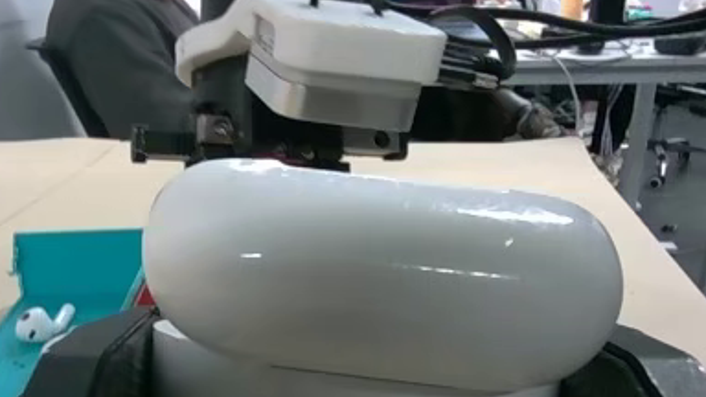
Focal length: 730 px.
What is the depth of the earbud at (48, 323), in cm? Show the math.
Physical size: about 2.5 cm
Endpoints: (14, 327), (71, 321)
Apparent size = sqrt((71 - 14)^2 + (327 - 321)^2) = 57 px
Distance = focal length * physical size / apparent size = 730 * 2.5 / 57 = 32.0 cm
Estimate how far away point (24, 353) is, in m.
0.333
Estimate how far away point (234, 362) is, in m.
0.081
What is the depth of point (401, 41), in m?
0.181
